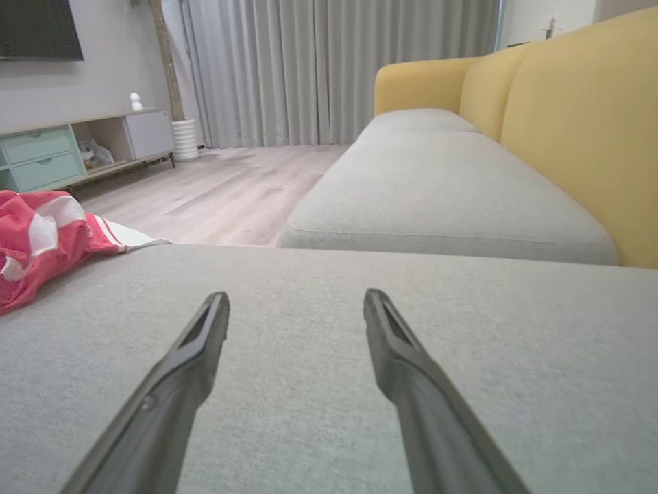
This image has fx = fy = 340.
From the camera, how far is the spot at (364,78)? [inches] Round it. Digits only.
132
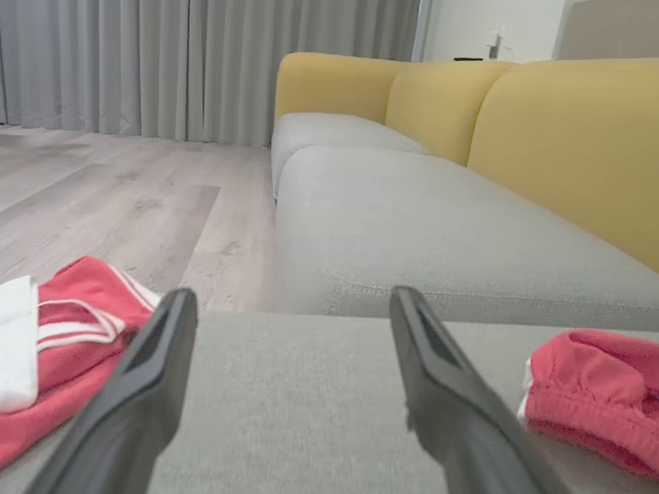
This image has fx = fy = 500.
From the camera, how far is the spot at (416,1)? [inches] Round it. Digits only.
137
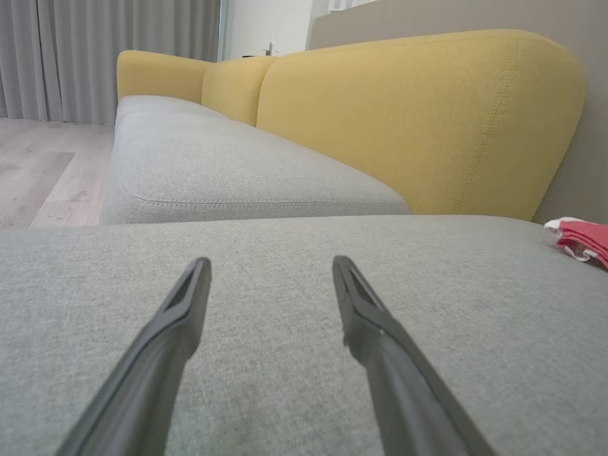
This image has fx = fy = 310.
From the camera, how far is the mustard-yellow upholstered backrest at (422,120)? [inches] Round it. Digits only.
27
